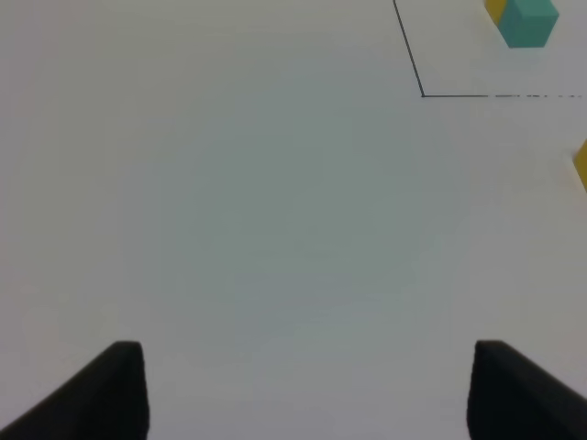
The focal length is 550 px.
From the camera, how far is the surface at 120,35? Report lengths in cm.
49.4 cm

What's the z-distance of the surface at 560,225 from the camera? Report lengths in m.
0.386 m

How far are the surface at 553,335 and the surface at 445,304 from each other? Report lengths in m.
0.064 m

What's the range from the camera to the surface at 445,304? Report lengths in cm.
34.2 cm

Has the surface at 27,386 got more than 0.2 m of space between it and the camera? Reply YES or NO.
YES

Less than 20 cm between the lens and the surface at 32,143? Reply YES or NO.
NO

